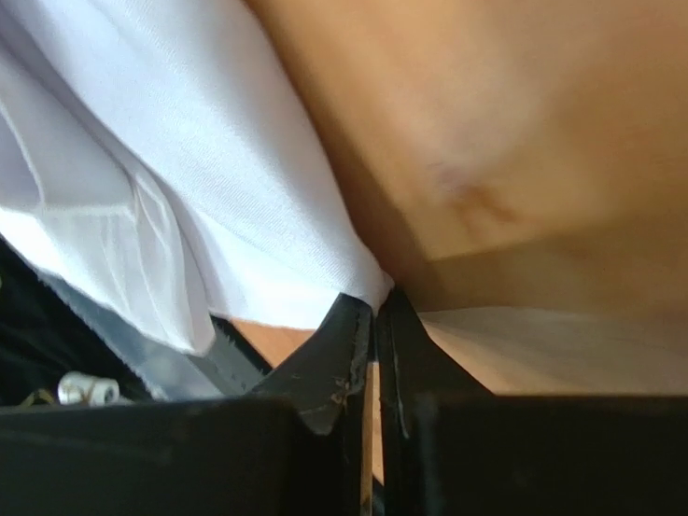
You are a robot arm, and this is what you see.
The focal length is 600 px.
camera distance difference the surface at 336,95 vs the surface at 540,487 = 8cm
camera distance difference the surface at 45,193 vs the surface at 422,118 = 7cm
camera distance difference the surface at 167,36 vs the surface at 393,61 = 2cm
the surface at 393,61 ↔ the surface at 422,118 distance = 1cm
